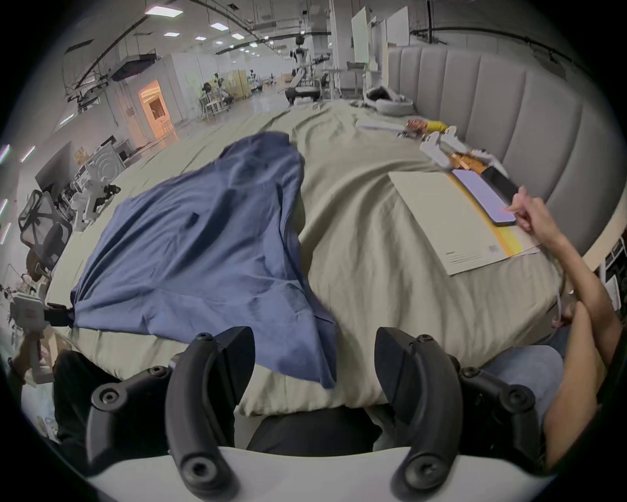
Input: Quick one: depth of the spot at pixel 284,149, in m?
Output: Roughly 0.352 m
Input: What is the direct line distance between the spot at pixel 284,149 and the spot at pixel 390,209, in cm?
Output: Roughly 25.9 cm
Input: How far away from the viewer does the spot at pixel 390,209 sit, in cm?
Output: Roughly 22.5 cm
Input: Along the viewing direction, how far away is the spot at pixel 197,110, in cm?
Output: Roughly 430.6 cm
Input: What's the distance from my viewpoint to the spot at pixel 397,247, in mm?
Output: Roughly 189 mm
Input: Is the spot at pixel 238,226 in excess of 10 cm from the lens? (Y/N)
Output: Y
